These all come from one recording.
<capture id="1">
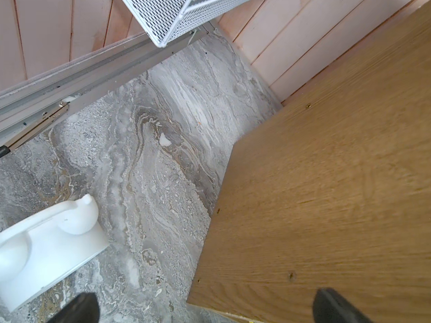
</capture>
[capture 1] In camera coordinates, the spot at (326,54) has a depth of 0.50 m.
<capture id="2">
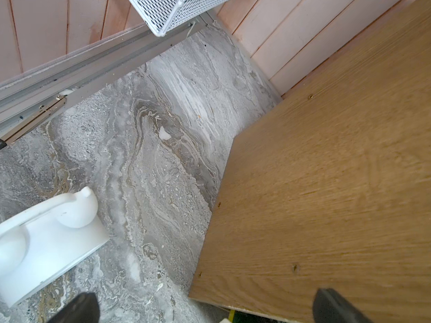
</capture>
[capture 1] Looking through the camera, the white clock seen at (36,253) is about 0.16 m away.
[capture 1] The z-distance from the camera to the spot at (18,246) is 0.15 m.
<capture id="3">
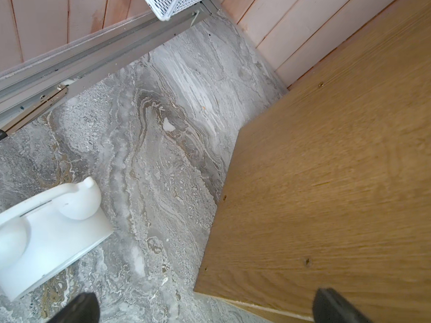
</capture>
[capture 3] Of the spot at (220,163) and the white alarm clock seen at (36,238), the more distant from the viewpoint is the spot at (220,163).
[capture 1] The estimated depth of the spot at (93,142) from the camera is 0.29 m.
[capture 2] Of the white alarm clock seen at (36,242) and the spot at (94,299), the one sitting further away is the white alarm clock seen at (36,242).
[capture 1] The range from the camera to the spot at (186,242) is 0.32 m.
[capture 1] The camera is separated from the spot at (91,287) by 0.24 m.
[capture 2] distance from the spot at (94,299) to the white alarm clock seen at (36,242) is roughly 0.10 m
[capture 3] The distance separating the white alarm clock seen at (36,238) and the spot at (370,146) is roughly 0.25 m.
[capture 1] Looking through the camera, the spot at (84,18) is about 0.32 m away.
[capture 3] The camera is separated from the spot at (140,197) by 0.28 m.
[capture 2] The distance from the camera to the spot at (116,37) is 0.40 m.
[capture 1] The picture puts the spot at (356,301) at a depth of 0.14 m.
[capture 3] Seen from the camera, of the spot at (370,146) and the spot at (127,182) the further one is the spot at (127,182).
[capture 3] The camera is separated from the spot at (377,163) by 0.17 m.
